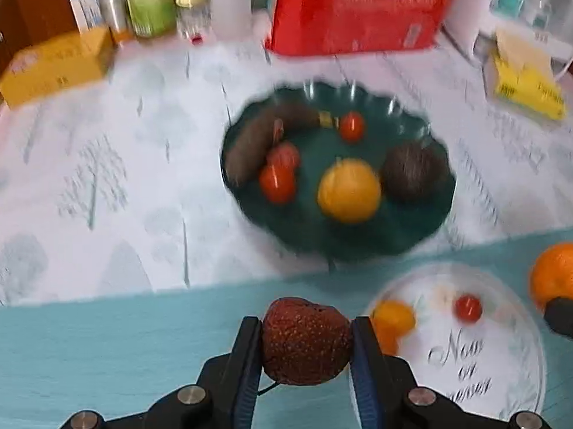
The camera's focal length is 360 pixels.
Q1. Estimate, in the real 3D scene, the distance from the small red tomato at (278, 181) to the yellow-orange round fruit at (566, 270). Round it.
A1. Close to 10 inches.

Q2. Estimate the true distance between the dark green scalloped plate at (397, 225) and the yellow box at (69, 59). Round it.
A2. Around 19 inches.

Q3. What is the distance between the camera and the dark green scalloped plate at (397, 225)? Round it.
A3. Roughly 13 inches from the viewpoint.

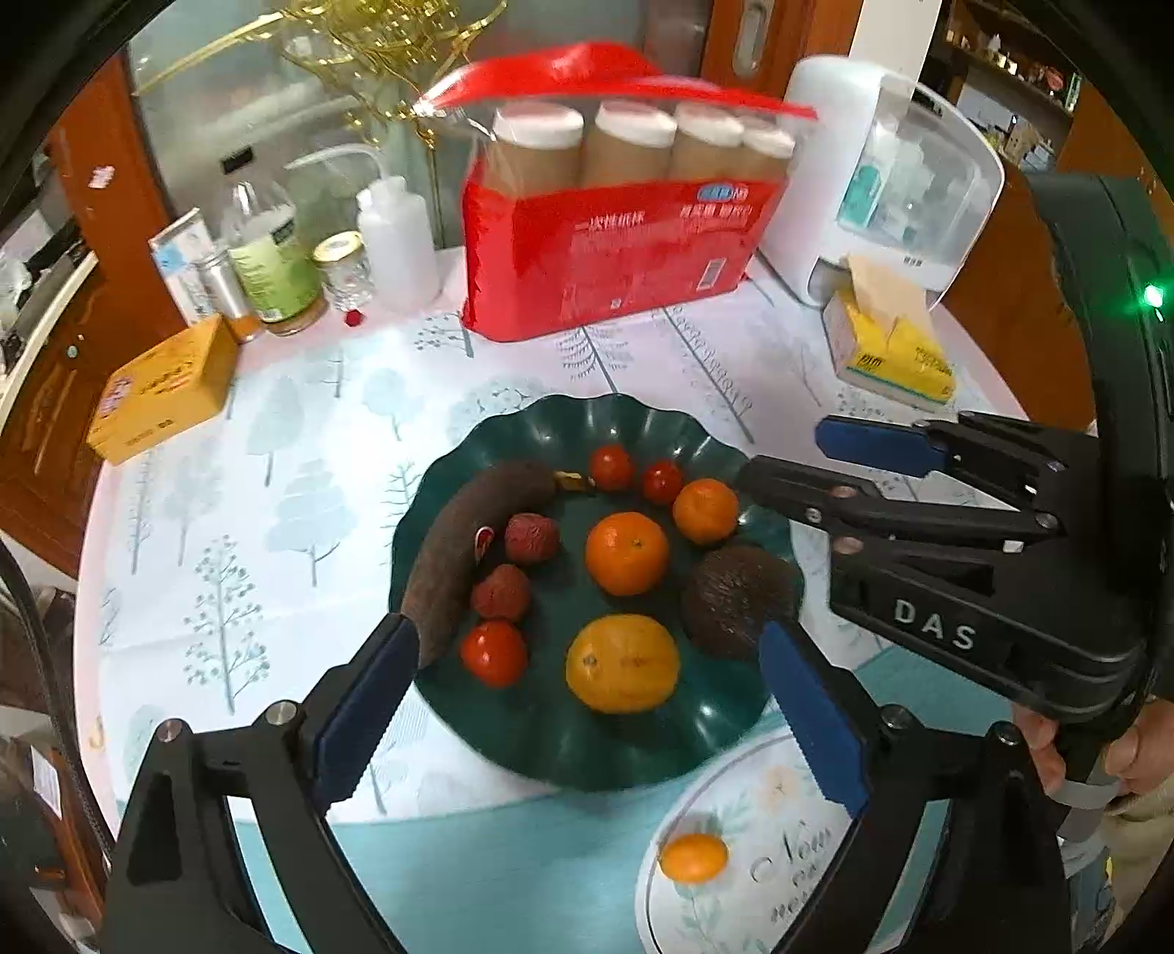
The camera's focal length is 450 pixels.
Q4. Estimate, in the real 3D scene, the distance from the orange at (625, 555) to the green plate at (532, 726). Round it.
A4. Close to 4 inches.

Q5. What is the distance between the camera and the yellow tissue pack at (902, 362)? Round it.
A5. Roughly 13 inches from the viewpoint.

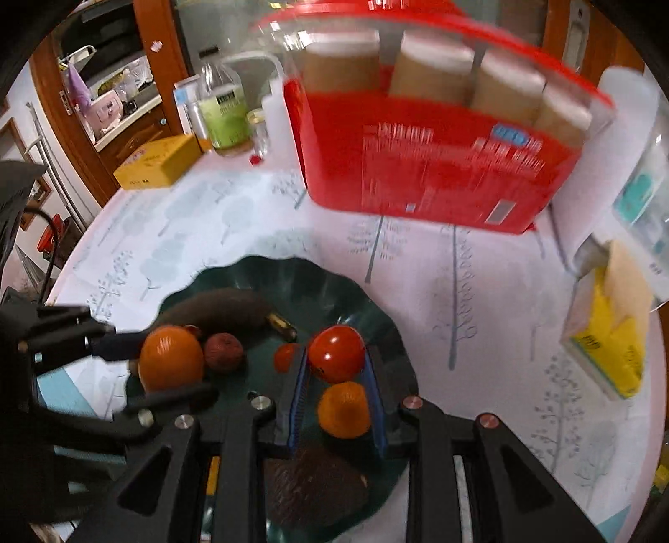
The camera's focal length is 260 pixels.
Q6. Estimate, in the real 3D scene, the distance from the red tomato at (335, 353) to the dark green scalloped plate at (314, 298). Round it.
A6. Close to 4 inches.

Q7. What is the distance between the camera and the dark green scalloped plate at (314, 298)? Round it.
A7. Roughly 8 inches from the viewpoint.

